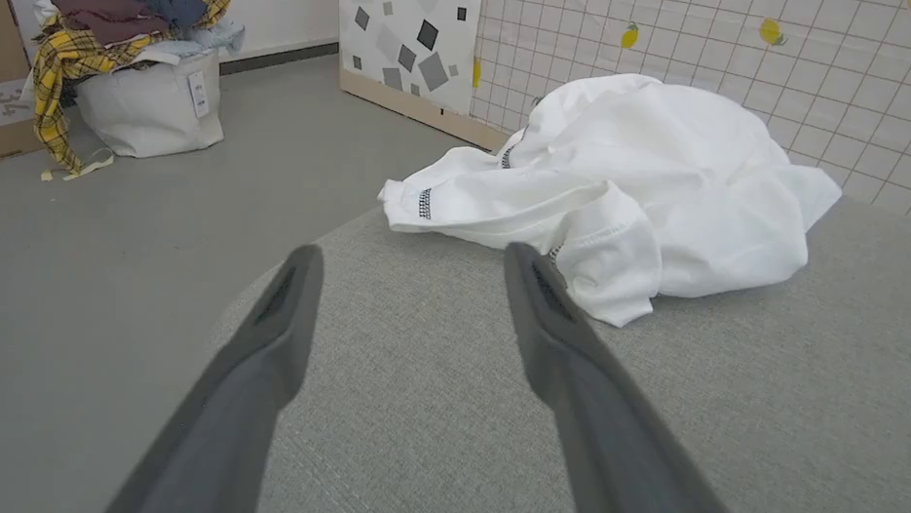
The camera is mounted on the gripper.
Edge to edge, how wide is the pale bag at column 152, row 111? Measure in m. Round it. Leave out the unit. 0.2
How long do you think the pale bag at column 152, row 111 is? Measure in m. Round it. Leave out the unit. 0.3
Where along the depth axis is the pale bag at column 152, row 111, counting from the camera? Measure in m. Round it. Leave out the unit. 1.2
Quick one: depth of the white tag at column 199, row 92? Measure in m. Round it. Leave out the unit. 1.2
